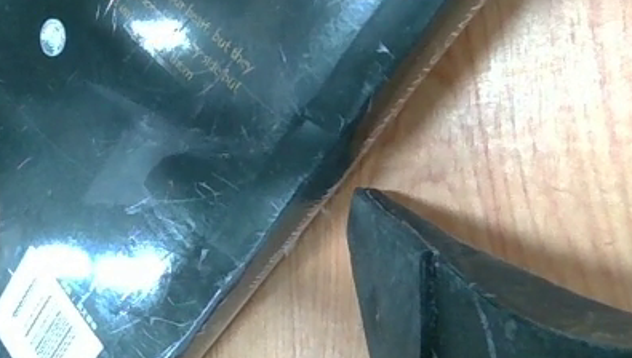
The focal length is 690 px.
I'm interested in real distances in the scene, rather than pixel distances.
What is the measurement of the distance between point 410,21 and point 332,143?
27 millimetres

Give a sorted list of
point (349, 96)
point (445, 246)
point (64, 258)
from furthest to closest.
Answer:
point (64, 258)
point (349, 96)
point (445, 246)

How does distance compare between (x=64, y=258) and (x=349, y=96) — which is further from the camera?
(x=64, y=258)

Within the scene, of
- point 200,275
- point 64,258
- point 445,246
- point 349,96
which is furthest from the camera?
point 64,258

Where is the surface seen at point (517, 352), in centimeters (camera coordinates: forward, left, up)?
(7.4, -1.9, -1.7)

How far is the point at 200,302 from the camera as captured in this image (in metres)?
0.152

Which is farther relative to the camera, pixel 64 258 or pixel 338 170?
pixel 64 258

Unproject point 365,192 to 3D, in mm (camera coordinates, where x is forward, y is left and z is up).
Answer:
(136, -9, -2)

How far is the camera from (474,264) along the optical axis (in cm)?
10.2

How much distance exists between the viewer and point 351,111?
0.129 m

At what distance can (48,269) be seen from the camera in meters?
0.174

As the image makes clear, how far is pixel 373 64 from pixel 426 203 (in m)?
0.039

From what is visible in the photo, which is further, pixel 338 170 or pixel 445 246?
pixel 338 170

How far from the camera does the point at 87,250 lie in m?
0.167

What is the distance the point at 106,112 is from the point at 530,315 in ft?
0.362

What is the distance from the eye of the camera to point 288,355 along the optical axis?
6.65 inches

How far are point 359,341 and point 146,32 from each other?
0.276 ft

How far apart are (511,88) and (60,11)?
10.7cm

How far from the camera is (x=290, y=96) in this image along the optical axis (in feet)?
0.441

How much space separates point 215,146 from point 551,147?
66 millimetres

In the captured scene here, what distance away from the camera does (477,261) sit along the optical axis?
0.339 ft

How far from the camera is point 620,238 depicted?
0.137 meters

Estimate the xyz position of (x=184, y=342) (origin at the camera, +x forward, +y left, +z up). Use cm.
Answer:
(15.5, 3.0, -3.7)
